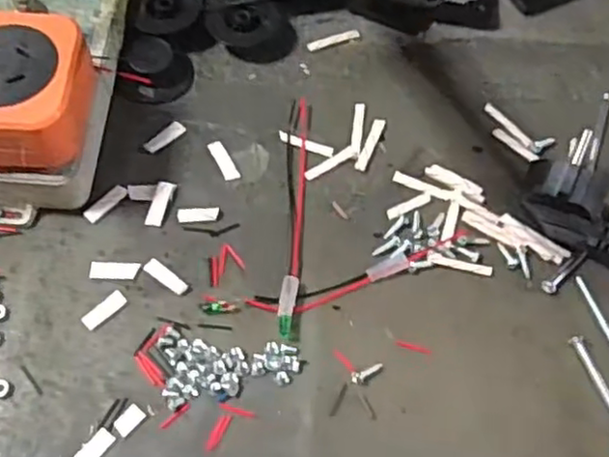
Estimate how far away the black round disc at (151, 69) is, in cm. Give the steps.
Opposite edges: (117, 70), (194, 70)
True span ≈ 4.0 cm
Span in pixels = 194 - 117 = 77 px
Focal length ≈ 680 px
Distance from the camera = focal length * true span / span in pixels = 680 * 4.0 / 77 = 35.3 cm
